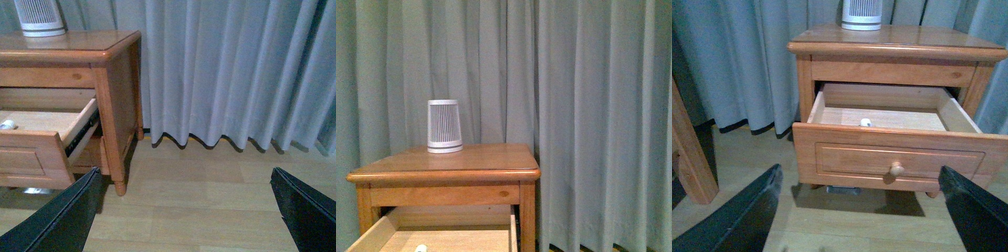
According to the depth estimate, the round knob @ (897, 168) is 38 cm from the camera.
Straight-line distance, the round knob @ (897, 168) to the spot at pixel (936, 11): 64 cm.
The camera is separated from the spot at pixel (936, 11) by 74 cm.
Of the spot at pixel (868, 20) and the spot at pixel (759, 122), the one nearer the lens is the spot at pixel (868, 20).
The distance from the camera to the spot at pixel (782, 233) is 60 cm.
